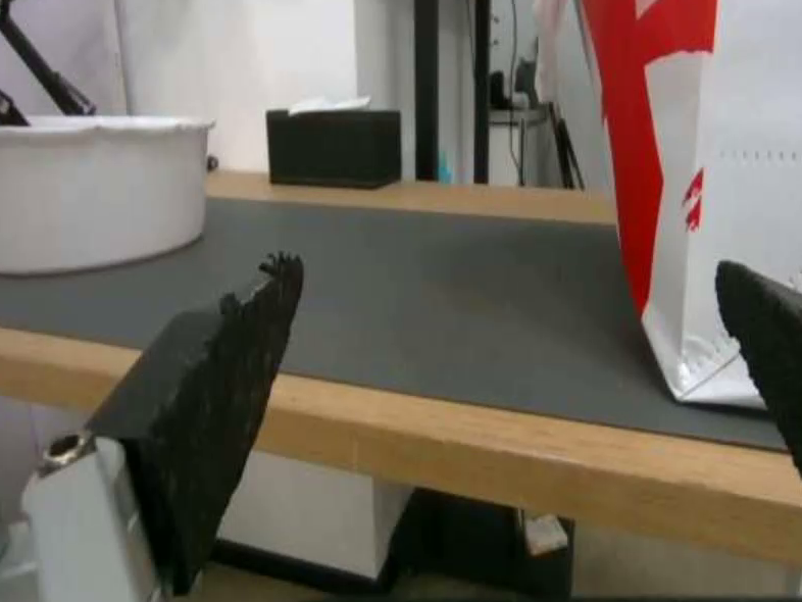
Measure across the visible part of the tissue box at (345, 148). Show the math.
True size ~ 22.5 cm
Opposite edges: (268, 148), (400, 148)
Apparent size = 400 - 268 = 132 px
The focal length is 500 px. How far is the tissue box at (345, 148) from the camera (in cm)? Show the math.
Depth = focal length * true size / apparent size = 500 * 22.5 / 132 = 85.2 cm
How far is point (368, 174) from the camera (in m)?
0.829
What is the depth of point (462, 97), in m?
1.564
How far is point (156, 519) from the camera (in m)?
0.073
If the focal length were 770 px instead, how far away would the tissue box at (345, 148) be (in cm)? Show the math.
Depth = focal length * true size / apparent size = 770 * 22.5 / 132 = 131.2 cm
